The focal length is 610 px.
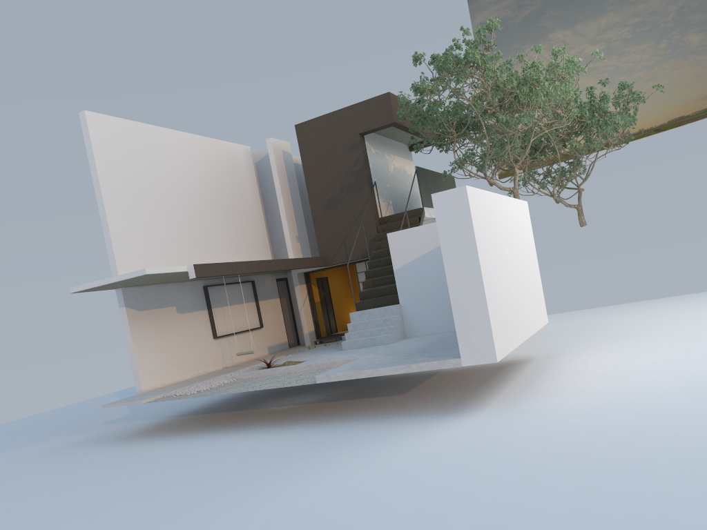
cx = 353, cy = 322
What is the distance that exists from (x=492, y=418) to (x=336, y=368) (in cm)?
291

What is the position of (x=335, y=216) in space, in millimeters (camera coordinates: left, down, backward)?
(454, -2738, -15702)

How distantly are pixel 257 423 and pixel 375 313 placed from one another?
381cm

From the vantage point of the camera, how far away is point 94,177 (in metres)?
12.3

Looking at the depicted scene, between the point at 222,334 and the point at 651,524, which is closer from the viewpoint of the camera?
the point at 651,524

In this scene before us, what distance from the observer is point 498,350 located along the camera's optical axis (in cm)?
818

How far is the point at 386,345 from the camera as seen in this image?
12.1 m

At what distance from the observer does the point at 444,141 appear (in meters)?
13.9

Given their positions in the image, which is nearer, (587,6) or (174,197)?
(174,197)

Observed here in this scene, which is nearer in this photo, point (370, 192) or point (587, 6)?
point (370, 192)

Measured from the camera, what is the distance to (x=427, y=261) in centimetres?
1253

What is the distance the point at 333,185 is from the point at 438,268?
4567 mm

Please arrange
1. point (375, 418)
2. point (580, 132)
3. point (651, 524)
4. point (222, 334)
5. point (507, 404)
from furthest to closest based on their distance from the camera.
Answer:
point (580, 132) > point (222, 334) > point (375, 418) > point (507, 404) > point (651, 524)

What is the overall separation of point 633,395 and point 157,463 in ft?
21.5

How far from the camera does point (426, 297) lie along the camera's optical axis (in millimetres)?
12626

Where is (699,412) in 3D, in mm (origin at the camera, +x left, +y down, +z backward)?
(-3602, 936, -6353)

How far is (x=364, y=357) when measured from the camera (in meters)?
10.7

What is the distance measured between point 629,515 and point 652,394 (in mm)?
3643

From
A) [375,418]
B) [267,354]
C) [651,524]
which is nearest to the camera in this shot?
[651,524]

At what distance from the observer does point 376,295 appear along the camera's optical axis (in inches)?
535

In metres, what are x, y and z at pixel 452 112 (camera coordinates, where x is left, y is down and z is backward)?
(-2.03, -4.32, -12.50)

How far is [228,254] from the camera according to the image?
1558 centimetres

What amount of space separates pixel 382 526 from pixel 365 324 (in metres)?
8.17
